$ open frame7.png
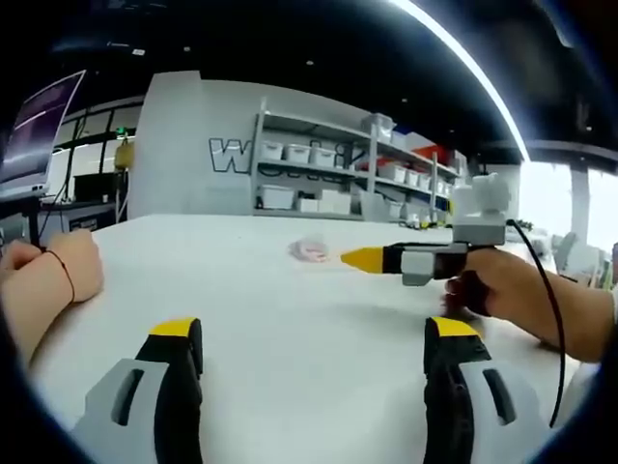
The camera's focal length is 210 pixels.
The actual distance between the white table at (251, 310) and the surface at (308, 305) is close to 6.0 centimeters.
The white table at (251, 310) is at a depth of 18.5 centimeters.
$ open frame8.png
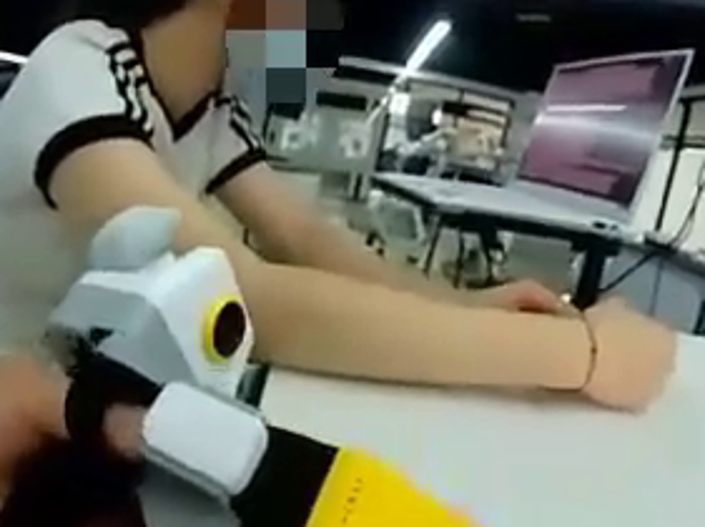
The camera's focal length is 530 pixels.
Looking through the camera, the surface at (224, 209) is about 64.6 centimeters away.
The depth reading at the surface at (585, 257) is 76.1 centimeters.
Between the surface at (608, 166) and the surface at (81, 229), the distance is 58.7 centimeters.
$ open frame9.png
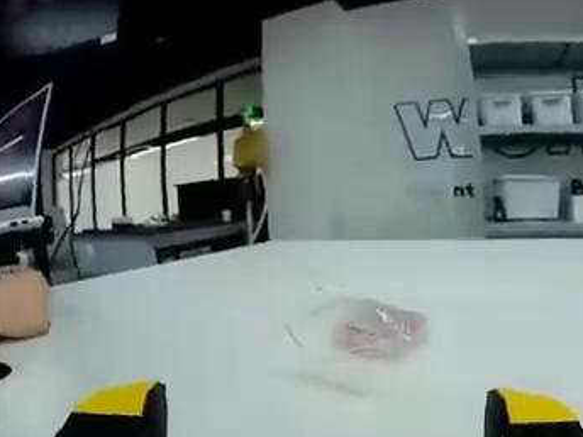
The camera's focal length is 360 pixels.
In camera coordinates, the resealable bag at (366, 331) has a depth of 28.9 centimeters.
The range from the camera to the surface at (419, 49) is 247.3 centimeters.
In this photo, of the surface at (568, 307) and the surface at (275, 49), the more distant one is the surface at (275, 49).
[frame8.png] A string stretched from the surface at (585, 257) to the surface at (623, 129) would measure 23.2 centimeters.
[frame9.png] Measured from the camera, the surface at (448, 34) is 235.7 centimeters away.
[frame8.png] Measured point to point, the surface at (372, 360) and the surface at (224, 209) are 37.3 centimeters apart.
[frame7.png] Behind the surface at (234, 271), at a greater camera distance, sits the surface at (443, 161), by 365.0 centimeters.
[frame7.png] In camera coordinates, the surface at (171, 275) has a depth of 22.5 centimeters.
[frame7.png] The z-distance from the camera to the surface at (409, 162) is 354.0 centimeters.
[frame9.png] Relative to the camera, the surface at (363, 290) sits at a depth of 49.3 centimeters.
